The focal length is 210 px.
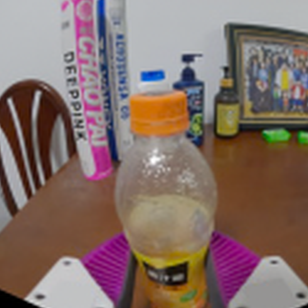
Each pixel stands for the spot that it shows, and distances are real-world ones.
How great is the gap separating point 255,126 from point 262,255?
0.494 meters

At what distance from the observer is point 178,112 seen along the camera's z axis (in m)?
0.099

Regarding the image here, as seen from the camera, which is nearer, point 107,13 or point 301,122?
point 107,13

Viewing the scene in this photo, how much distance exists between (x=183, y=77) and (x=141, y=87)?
112mm

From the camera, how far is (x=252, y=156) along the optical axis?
1.623 feet

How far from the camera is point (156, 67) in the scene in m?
0.687

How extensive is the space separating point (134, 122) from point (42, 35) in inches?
32.64

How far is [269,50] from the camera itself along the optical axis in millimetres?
571

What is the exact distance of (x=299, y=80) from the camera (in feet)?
1.888

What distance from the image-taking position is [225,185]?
39.7cm

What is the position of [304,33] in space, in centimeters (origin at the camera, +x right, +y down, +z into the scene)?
(50.2, -41.0, 50.5)

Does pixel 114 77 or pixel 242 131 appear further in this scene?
pixel 242 131

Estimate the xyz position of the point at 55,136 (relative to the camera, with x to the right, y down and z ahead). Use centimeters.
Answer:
(-38.5, -6.4, 77.6)

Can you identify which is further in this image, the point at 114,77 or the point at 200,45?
the point at 200,45

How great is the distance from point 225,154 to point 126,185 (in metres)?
0.461

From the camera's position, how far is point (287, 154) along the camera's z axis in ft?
1.596

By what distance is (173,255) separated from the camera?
0.107 metres
